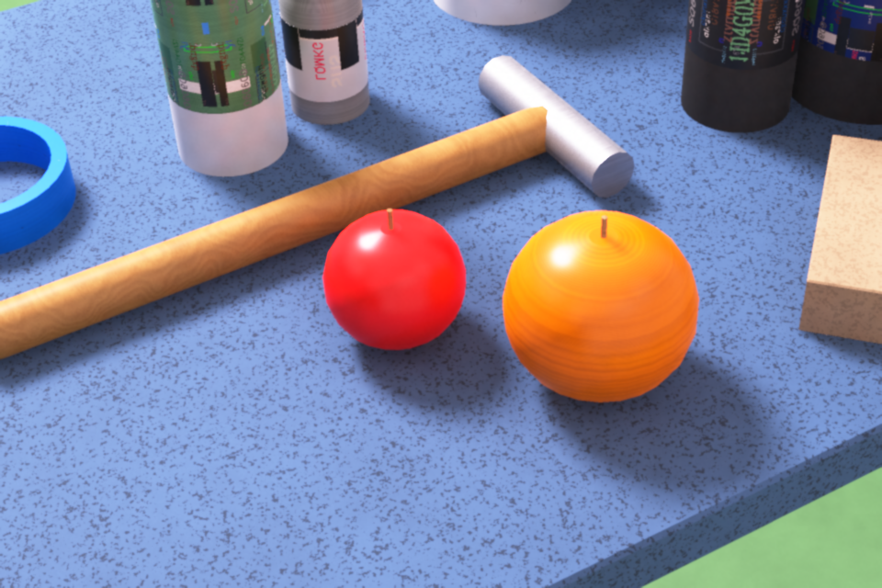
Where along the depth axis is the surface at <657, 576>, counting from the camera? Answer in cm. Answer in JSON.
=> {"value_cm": 60.2}
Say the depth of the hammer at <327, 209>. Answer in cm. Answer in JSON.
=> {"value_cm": 72.1}
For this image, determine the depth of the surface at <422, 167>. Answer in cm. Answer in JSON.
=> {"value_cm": 74.1}
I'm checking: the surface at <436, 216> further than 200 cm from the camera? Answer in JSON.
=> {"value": false}
